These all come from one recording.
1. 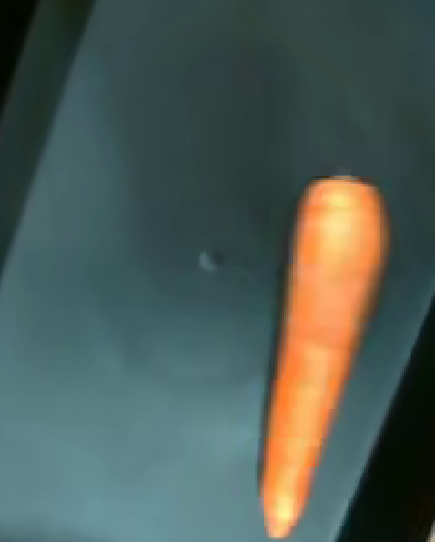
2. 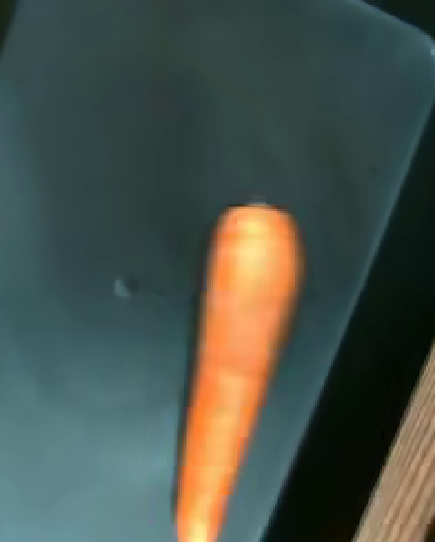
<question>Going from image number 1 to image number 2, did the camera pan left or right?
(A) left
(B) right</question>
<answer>B</answer>
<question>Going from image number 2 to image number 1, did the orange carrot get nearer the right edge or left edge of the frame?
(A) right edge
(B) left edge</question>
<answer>A</answer>
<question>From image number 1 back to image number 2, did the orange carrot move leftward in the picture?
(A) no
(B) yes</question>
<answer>B</answer>
